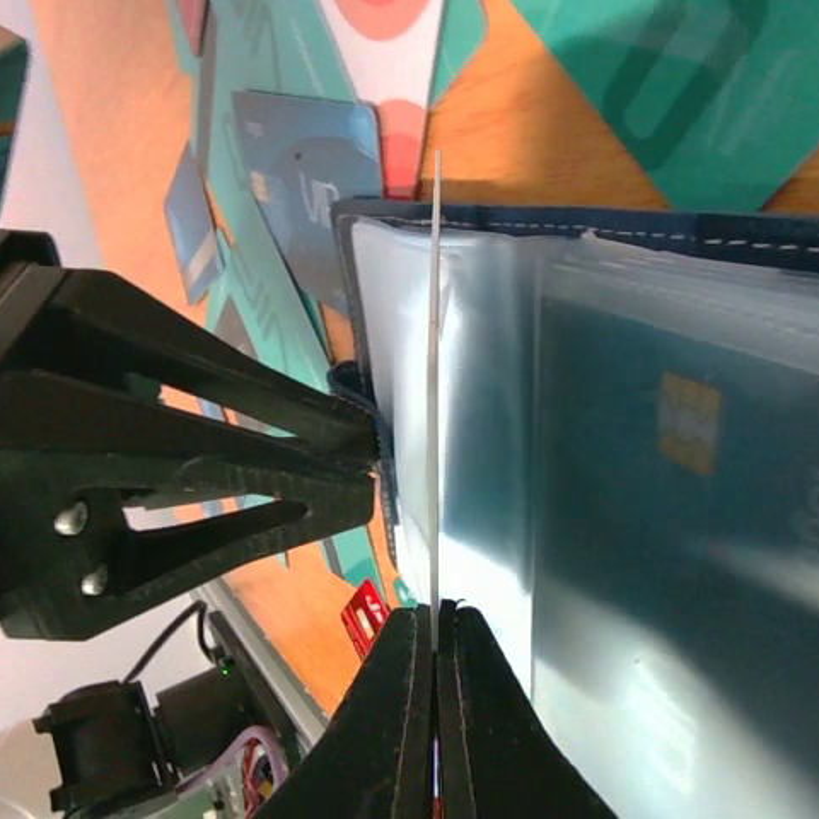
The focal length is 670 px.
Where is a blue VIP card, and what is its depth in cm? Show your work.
Location: (311, 157)
Endpoints: (303, 97), (320, 301)
Apparent span = √((320 - 303)² + (301 - 97)²) = 205 px
True span ≈ 5.3 cm
Distance = focal length × true span / apparent span = 670 × 5.3 / 205 = 17.3 cm
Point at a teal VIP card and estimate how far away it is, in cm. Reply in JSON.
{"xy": [720, 92], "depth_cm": 7.5}
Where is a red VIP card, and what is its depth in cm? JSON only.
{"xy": [364, 615], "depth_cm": 23.5}
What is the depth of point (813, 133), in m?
0.068
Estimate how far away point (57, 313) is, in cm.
14.6
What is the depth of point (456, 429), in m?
0.119
